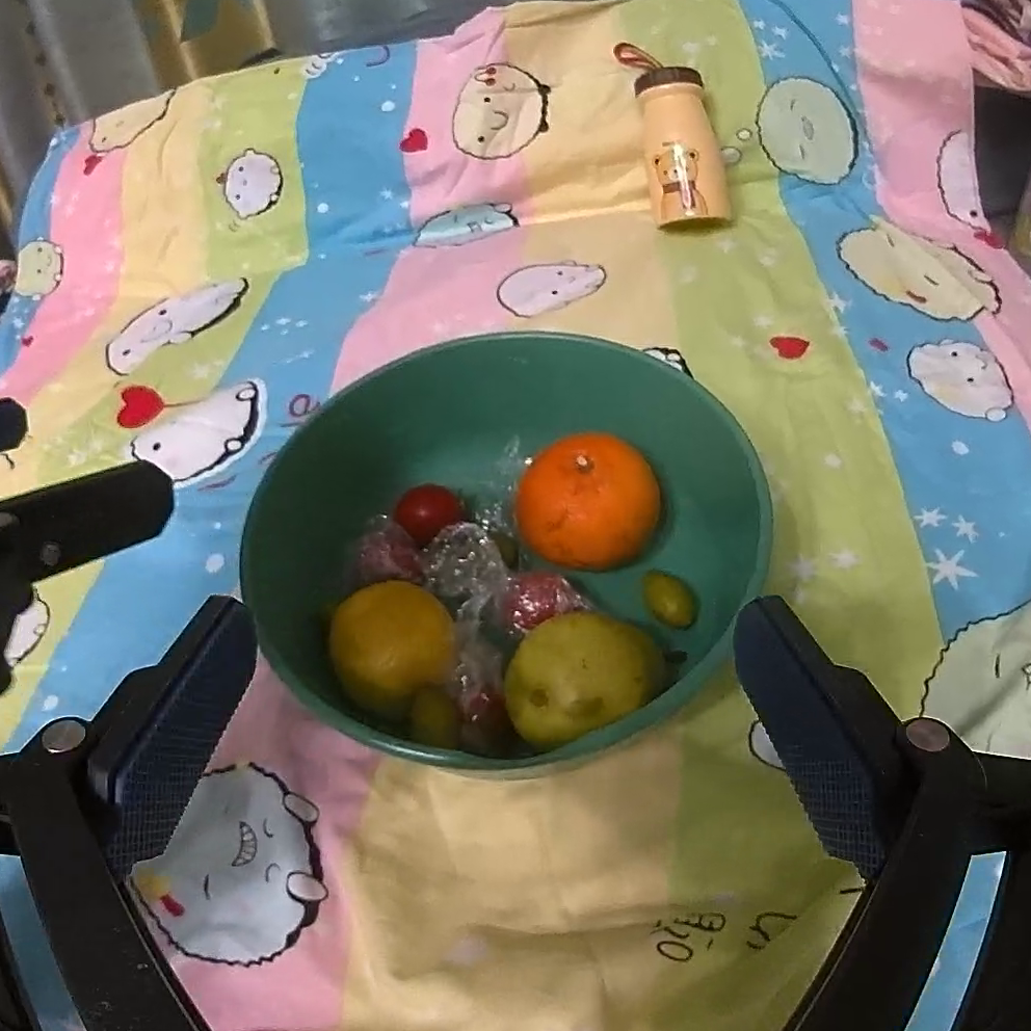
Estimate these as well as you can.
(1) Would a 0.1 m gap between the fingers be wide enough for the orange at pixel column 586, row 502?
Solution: yep
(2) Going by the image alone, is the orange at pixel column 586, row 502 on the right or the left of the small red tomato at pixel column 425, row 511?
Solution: right
